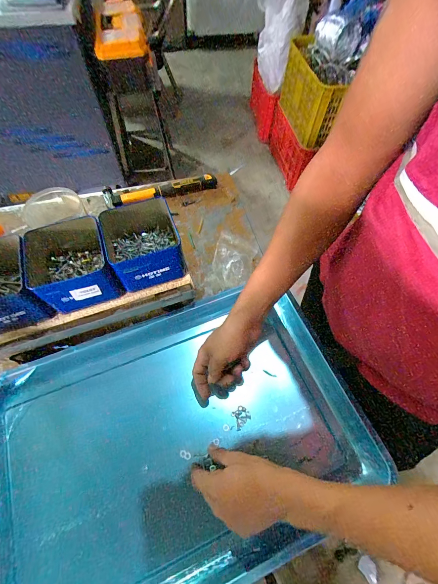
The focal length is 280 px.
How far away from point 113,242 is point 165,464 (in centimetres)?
39.5

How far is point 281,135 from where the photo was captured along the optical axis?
1740mm

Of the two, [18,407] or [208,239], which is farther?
[208,239]

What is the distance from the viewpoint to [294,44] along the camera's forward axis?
1620mm

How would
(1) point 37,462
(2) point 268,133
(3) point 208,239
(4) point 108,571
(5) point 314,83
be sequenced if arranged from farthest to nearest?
(2) point 268,133 > (5) point 314,83 > (3) point 208,239 > (1) point 37,462 > (4) point 108,571

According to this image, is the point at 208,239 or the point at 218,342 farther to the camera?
the point at 208,239

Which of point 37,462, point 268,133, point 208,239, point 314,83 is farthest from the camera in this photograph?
point 268,133

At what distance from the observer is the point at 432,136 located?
218 millimetres

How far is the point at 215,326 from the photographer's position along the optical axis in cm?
55.0

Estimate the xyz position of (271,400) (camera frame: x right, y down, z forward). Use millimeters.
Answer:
(97, 200, 513)

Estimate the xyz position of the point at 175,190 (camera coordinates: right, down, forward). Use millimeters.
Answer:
(-111, -258, 709)

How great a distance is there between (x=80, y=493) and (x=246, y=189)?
175.6 cm

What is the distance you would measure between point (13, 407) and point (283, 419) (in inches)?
17.94

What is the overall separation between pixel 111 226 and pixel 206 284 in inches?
8.53

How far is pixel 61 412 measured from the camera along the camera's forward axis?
18.92 inches

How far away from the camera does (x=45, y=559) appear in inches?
15.81

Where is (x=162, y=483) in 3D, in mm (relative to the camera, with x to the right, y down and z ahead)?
(-93, 317, 460)

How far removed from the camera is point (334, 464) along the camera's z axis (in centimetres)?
44.9

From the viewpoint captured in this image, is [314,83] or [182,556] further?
[314,83]

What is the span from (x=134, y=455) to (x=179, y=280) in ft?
1.028

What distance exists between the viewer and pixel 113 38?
1117 millimetres

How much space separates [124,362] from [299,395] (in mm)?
327

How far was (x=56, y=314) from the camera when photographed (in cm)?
45.8
